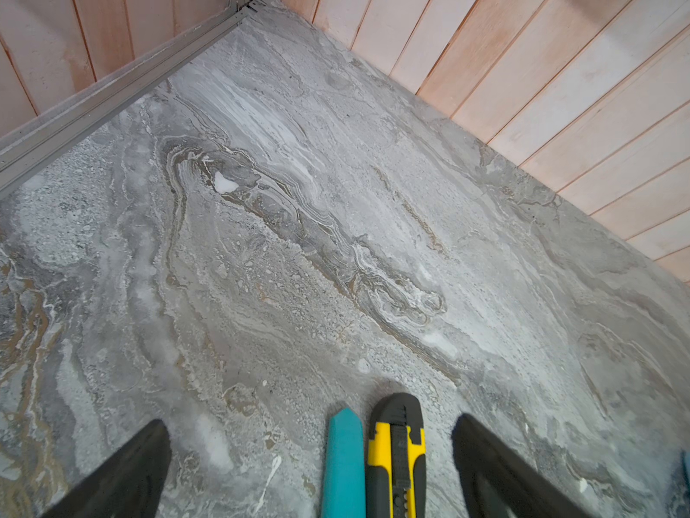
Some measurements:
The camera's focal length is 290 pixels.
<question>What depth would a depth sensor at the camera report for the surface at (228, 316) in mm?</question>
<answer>197 mm</answer>
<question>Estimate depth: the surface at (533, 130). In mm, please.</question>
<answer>476 mm</answer>
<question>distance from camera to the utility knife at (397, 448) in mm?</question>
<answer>193 mm</answer>
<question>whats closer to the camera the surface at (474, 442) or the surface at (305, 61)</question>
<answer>the surface at (474, 442)</answer>
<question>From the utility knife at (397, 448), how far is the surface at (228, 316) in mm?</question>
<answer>140 mm</answer>
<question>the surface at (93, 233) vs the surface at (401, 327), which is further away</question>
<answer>the surface at (401, 327)</answer>
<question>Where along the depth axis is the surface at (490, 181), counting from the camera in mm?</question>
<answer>427 mm</answer>
